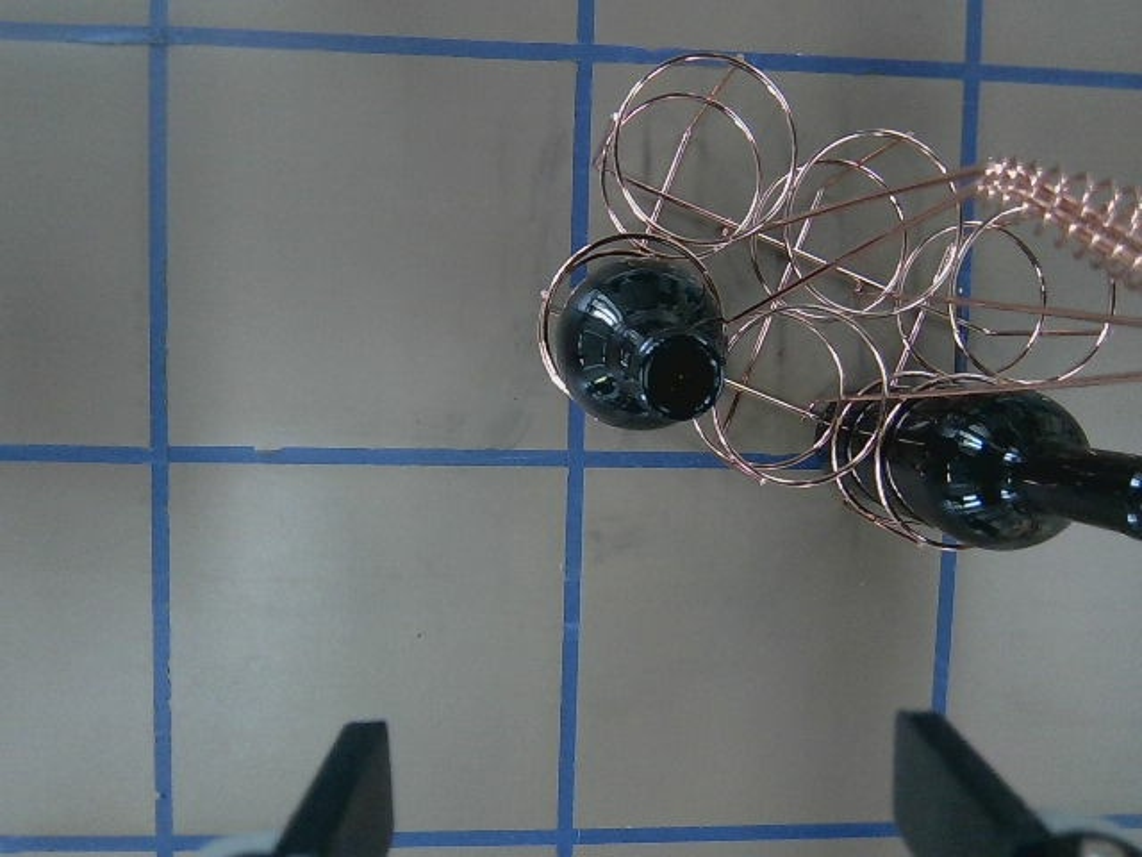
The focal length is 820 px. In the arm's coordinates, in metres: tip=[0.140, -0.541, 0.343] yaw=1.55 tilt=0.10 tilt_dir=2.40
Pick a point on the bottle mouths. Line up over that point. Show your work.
Bottle mouths: at (650, 368)
Spot straight below the gripper: (561, 513)
Error right in the picture ~ 0.016 m
Error up in the picture ~ 0.074 m
Picture right, in the arm's axes = (cos(yaw), sin(yaw)) = (cos(1.55), sin(1.55)) = (0.021, 1.000)
Picture up, in the arm's axes = (-sin(yaw), cos(yaw)) = (-1.000, 0.021)
Move = error right * picture right + error up * picture up = 0.016 * (0.021, 1.000) + 0.074 * (-1.000, 0.021) = (-0.074, 0.018) m
Goal = tip + move = (0.140, -0.541) + (-0.074, 0.018) = (0.066, -0.523) m
Length of the move = sqrt((-0.074)**2 + 0.018**2) = 0.076 m
Lined up before moving (within 0.02 m)? 0.076 >= 0.02, so no
